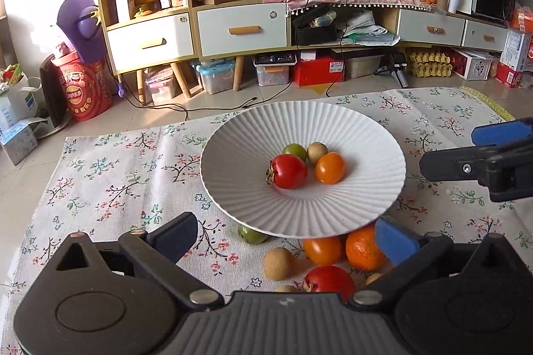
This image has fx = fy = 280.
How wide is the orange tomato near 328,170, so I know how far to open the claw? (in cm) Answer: 3.0
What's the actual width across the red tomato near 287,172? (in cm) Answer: 3.8
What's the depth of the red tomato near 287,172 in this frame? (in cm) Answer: 27.5
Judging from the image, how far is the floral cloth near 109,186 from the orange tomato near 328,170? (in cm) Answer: 26.6
